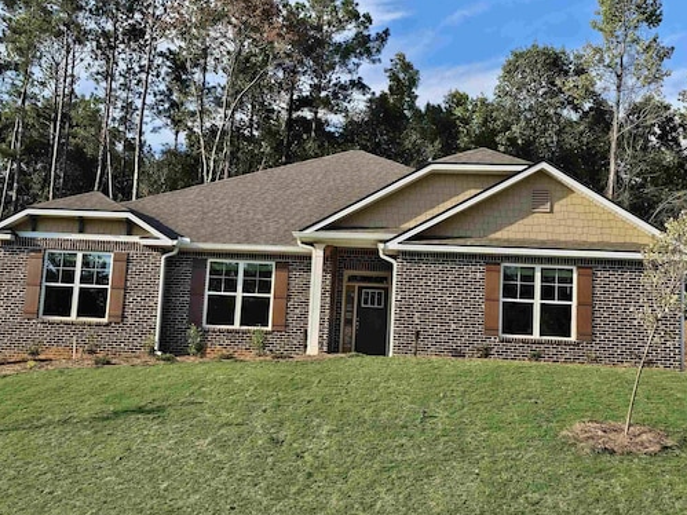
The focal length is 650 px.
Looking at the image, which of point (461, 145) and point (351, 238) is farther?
point (461, 145)

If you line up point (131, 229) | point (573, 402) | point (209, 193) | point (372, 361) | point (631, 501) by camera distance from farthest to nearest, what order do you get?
point (209, 193) → point (131, 229) → point (372, 361) → point (573, 402) → point (631, 501)

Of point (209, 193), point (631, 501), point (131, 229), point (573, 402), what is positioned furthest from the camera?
point (209, 193)

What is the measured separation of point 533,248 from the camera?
13690mm

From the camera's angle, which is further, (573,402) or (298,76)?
(298,76)

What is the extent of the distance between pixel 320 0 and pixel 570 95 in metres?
15.2

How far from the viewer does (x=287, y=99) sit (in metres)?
38.5

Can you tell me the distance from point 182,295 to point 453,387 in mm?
7441

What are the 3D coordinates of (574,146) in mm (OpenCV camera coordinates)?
(11974, -5737, 33562)

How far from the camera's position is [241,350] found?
1516 cm

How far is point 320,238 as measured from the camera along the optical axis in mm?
14847

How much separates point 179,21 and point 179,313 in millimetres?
22007

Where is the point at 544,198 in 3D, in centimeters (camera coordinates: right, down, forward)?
(444, -129, 1434)

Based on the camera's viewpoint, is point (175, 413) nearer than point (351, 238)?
Yes

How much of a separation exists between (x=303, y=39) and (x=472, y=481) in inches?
1295

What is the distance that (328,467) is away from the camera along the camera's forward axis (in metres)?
7.56

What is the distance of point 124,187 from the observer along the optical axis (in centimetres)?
4010

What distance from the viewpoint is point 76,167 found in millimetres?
39430

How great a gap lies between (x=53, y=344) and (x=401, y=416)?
30.7 ft

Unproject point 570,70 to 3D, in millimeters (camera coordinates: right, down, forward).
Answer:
(12055, -9900, 34406)

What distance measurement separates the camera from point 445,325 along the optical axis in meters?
13.8

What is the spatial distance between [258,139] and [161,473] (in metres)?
32.3

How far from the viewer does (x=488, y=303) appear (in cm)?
1375
